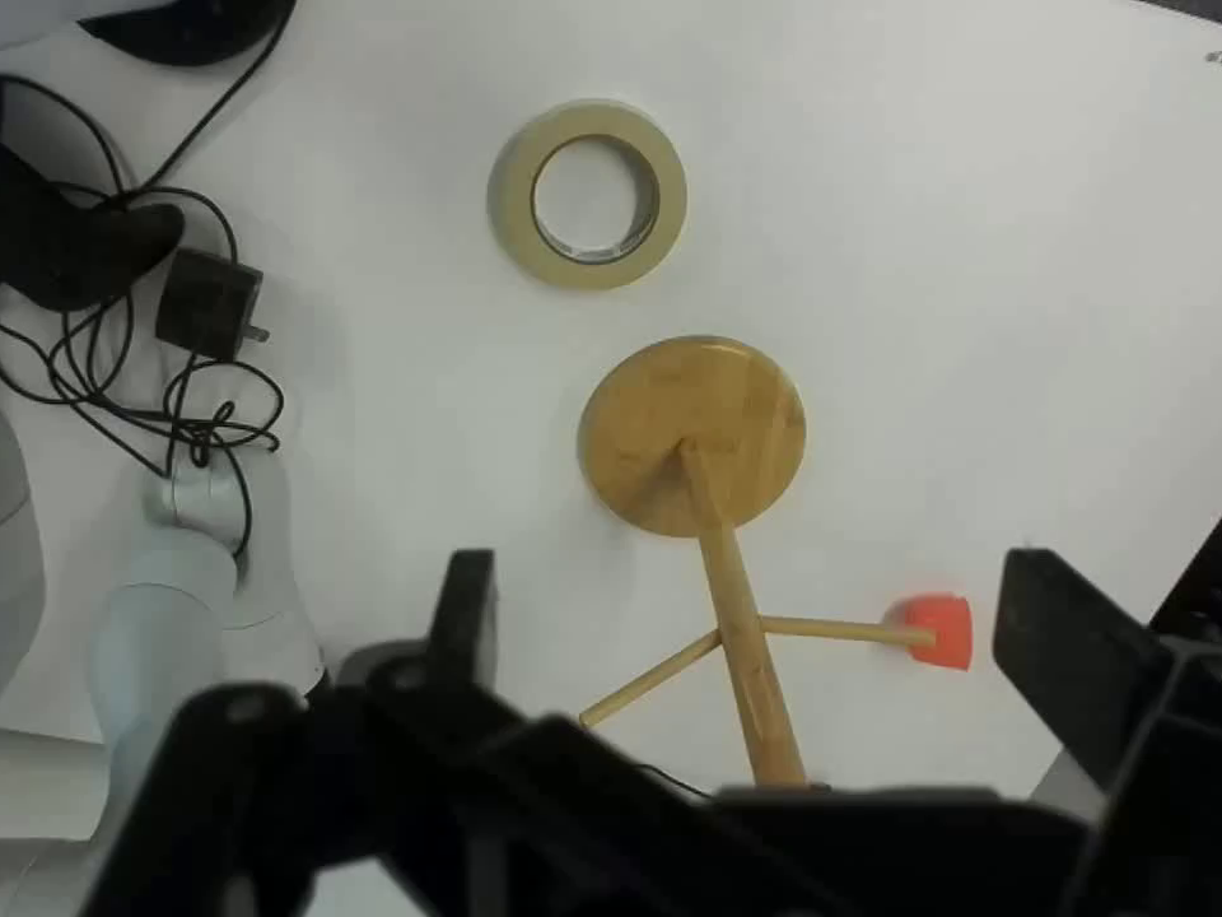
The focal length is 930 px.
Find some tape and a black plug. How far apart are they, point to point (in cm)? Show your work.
Tape: at (584, 269), depth: about 62.0 cm
Black plug: at (210, 291), depth: about 59.3 cm
Difference across the image: about 23.9 cm
Depth difference = 62.0 - 59.3 = 2.7 cm
Total distance = sqrt(difference across the image^2 + depth difference^2) = sqrt(23.9^2 + 2.7^2) = 24.1 cm
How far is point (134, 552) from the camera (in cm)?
60.1
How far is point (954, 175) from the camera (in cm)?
59.4
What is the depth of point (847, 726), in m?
0.830
